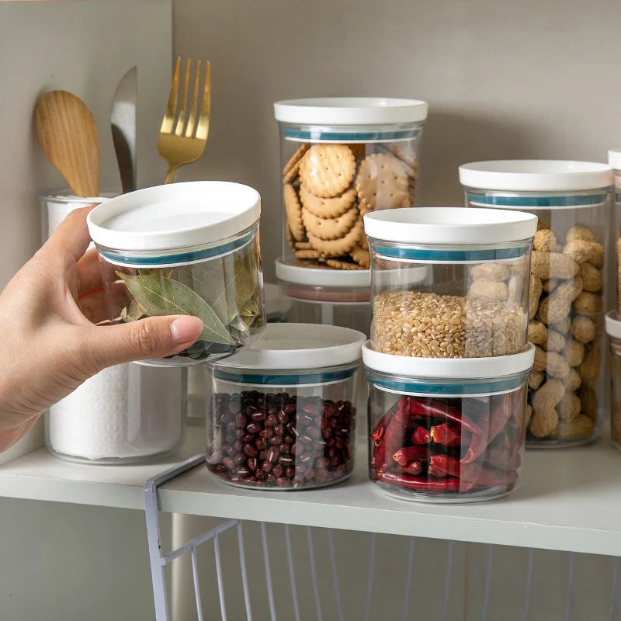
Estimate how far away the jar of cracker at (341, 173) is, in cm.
106.1
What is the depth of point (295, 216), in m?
1.085
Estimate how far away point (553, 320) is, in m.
1.057
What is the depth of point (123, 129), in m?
1.095
